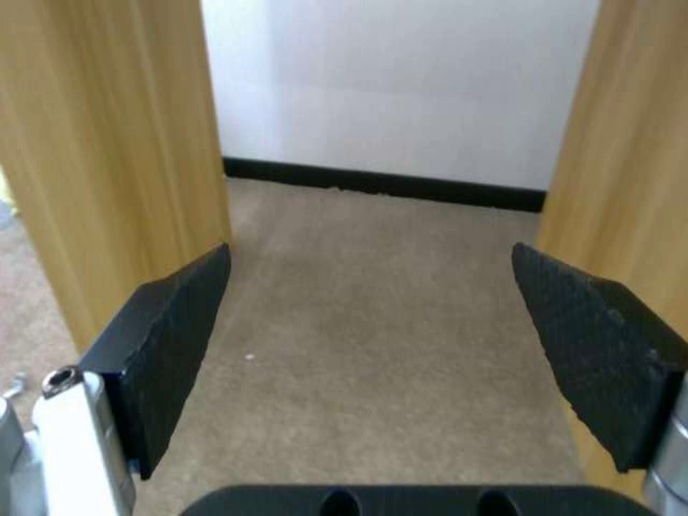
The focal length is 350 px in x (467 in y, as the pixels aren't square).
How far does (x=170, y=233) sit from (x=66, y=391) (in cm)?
52.1

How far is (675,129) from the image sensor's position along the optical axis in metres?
0.381

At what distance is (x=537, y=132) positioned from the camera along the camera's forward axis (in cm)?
86.3

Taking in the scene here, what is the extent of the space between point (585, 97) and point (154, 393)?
702 mm

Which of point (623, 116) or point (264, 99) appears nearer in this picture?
point (623, 116)

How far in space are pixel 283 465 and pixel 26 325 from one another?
1.794 feet

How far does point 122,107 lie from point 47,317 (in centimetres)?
43.3

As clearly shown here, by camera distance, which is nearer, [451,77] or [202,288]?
[202,288]

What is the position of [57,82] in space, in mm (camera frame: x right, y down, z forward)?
(-287, -131, 343)

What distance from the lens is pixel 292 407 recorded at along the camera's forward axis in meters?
0.531

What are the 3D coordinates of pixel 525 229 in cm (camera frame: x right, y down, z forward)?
(46.2, -5.4, 87.8)

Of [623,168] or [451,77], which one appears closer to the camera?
[623,168]

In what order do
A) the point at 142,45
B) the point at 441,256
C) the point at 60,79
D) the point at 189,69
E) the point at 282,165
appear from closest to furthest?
the point at 60,79, the point at 142,45, the point at 189,69, the point at 441,256, the point at 282,165

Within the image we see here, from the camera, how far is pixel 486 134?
34.91 inches

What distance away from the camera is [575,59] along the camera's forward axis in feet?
2.582

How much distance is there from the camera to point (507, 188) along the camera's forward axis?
930mm

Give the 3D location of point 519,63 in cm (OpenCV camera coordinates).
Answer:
(41.2, -34.4, 80.9)

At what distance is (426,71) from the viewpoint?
852 mm

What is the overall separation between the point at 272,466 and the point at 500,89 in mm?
799

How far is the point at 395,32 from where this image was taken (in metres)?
0.829

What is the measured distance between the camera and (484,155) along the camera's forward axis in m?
0.909

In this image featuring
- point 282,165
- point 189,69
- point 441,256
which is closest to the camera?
point 189,69

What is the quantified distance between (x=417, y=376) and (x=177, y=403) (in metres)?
0.520
